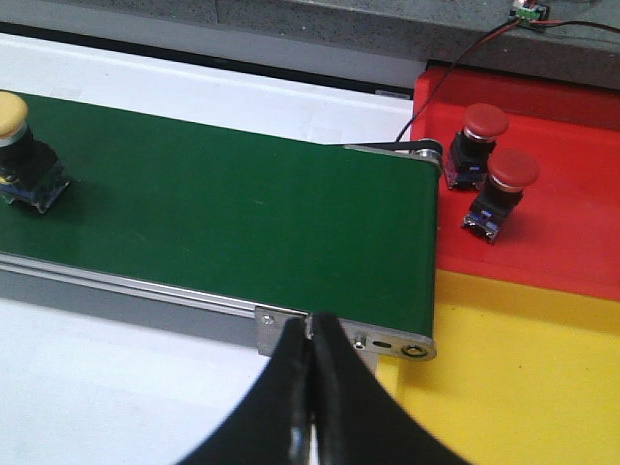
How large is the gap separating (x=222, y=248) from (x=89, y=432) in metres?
0.146

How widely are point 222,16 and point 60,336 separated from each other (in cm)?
33.7

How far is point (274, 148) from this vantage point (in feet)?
1.264

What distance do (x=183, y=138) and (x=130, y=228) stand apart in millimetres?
91

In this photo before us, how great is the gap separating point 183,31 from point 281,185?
279 mm

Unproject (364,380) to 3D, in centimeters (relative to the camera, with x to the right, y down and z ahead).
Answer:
(0.9, 2.5, 8.4)

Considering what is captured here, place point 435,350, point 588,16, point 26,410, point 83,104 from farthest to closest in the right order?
point 588,16 > point 83,104 > point 26,410 > point 435,350

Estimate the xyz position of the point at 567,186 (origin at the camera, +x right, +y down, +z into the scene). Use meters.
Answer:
(0.243, -0.044, 0.470)

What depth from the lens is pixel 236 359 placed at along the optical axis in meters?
0.358

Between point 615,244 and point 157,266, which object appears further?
point 615,244

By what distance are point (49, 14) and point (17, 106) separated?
33.2cm

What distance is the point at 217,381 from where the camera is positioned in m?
0.347

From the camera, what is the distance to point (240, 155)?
0.379 m

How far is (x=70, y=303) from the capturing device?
0.377 metres

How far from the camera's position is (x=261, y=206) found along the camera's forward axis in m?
0.352

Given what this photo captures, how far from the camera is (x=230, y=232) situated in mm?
337

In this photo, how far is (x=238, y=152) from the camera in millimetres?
381

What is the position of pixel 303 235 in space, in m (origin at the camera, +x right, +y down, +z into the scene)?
(-0.004, 0.002, 0.338)

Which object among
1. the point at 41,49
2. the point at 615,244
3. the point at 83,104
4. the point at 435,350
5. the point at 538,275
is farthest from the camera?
the point at 41,49

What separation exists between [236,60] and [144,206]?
0.277 m

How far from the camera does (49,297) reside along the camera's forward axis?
14.92 inches

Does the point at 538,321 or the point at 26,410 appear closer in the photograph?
the point at 26,410

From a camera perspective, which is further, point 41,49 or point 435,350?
point 41,49
